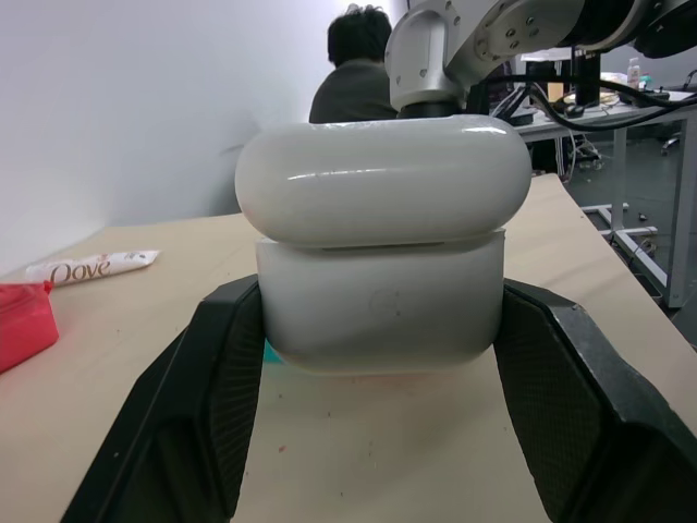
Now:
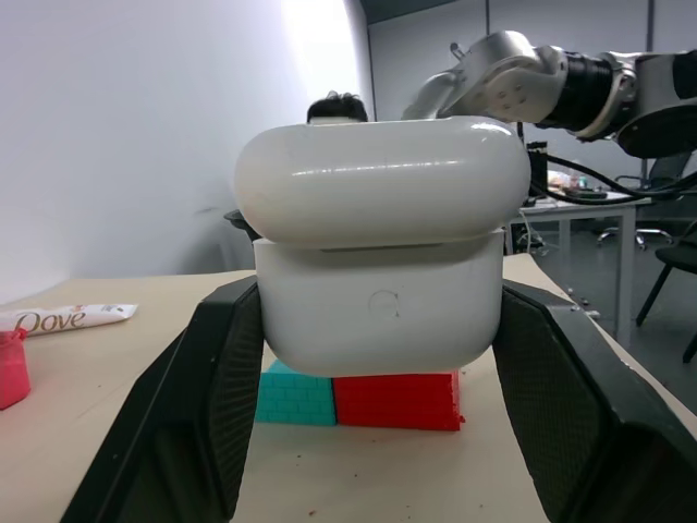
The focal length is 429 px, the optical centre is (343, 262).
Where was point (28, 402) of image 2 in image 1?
[56, 348]
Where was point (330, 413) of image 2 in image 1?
hidden
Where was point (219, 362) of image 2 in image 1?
on the gripper
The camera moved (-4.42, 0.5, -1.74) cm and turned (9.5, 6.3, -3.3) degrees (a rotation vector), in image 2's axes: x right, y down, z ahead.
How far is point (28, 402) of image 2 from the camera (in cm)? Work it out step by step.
Match in image 1: (56, 348)
Lens distortion: small
Corrected for the turn = (56, 348) rotated by (-9.5, -6.3, 3.3) degrees = (-42, 416)
Parallax in x = -42 - 28 = -70 px
Pixels from centre = -42 - 343 = -385 px
Depth = (focal length * move right - pixels from centre * move ahead) / parallax = (429 * (-4.42) - (-385) * (-1.74)) / (-70) = (-1896.18 - 669.9) / (-70) = -2566.08 / (-70) = 36.7 cm
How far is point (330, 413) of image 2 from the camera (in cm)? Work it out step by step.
Match in image 1: hidden, so can't triangulate
Estimated depth ≈ 27.3 cm
